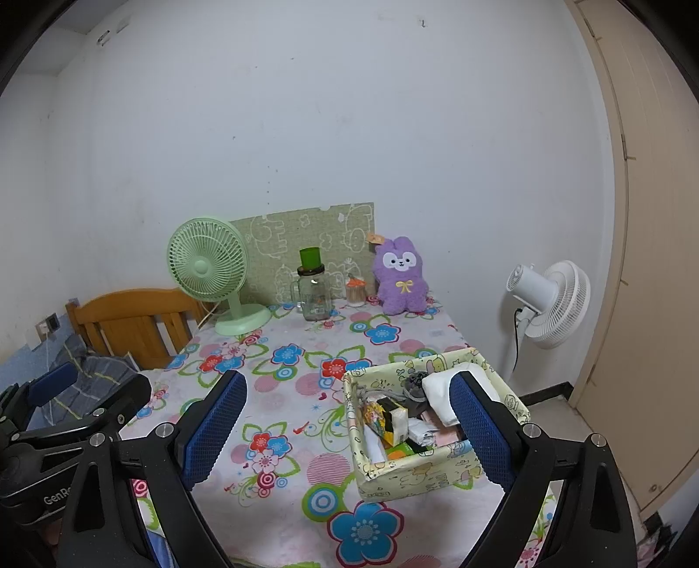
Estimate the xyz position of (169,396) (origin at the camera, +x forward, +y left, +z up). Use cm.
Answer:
(45.3, 37.6, -20.4)

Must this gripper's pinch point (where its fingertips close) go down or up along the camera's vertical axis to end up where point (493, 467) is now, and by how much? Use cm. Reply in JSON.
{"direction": "down", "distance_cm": 2.0}

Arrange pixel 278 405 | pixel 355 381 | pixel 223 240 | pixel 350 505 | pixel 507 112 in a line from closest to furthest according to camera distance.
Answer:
pixel 350 505
pixel 355 381
pixel 278 405
pixel 223 240
pixel 507 112

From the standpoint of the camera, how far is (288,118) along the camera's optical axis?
24.88 inches

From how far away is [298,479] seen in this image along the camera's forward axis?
0.29 meters

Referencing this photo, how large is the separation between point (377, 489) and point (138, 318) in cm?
106.0

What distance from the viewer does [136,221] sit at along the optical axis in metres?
0.72

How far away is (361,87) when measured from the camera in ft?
1.96

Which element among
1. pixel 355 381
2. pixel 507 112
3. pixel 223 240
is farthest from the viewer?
pixel 507 112

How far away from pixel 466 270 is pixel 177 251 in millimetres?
840

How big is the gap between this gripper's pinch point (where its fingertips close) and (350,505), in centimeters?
24.4

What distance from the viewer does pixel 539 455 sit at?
54mm

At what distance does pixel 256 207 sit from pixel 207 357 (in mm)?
447

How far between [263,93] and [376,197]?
0.48 metres

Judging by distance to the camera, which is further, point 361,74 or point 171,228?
point 171,228

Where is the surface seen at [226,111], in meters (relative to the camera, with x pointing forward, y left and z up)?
(0.607, 0.367, 0.569)

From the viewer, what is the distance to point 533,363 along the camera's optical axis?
100.3cm

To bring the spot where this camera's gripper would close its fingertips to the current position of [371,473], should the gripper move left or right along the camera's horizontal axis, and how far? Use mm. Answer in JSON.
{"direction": "right", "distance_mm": 21}

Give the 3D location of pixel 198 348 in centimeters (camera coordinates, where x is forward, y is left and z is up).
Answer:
(62.9, 39.4, -12.9)

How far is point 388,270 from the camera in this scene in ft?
2.31

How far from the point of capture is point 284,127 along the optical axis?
643mm

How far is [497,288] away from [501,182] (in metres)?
0.36

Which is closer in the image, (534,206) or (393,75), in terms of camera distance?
(393,75)

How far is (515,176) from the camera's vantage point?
68.7cm

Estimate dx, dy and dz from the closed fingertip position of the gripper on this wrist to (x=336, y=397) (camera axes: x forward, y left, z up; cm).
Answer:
(31.2, 1.9, -13.2)

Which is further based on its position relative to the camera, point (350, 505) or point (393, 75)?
point (393, 75)

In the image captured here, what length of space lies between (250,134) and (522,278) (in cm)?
89.0
